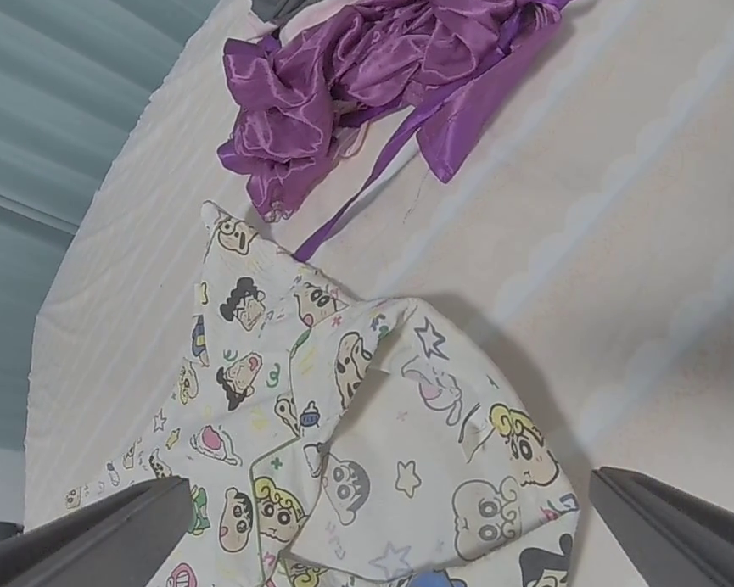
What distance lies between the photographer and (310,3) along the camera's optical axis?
337 mm

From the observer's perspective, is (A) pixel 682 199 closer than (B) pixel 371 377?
Yes

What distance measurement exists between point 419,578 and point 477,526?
0.040m

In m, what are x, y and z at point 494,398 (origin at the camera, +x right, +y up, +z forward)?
(0.062, -0.052, 0.208)

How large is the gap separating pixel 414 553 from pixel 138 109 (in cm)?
160.1

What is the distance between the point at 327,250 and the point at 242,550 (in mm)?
248

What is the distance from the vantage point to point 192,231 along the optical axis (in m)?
0.559

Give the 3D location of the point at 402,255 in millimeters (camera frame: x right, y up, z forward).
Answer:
(24, 26, 298)

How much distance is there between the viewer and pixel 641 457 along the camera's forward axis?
169 millimetres

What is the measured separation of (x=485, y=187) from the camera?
0.875ft

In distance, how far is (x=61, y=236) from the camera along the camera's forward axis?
1.515 meters

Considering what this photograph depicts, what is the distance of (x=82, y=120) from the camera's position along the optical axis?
51.03 inches

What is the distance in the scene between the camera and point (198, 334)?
425 millimetres

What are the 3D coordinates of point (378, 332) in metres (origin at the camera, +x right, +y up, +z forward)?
(0.007, -0.022, 0.250)

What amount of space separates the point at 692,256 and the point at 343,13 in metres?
0.288

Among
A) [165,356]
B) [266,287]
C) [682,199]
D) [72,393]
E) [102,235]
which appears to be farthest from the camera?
[102,235]

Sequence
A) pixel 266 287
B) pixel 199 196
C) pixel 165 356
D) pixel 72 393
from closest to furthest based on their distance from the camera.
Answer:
pixel 266 287 → pixel 165 356 → pixel 199 196 → pixel 72 393

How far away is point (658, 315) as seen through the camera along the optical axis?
18.0cm

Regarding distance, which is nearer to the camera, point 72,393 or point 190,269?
point 190,269

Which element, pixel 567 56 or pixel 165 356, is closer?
pixel 567 56

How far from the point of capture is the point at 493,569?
175mm

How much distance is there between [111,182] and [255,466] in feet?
3.544

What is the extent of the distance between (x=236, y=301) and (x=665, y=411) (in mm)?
335
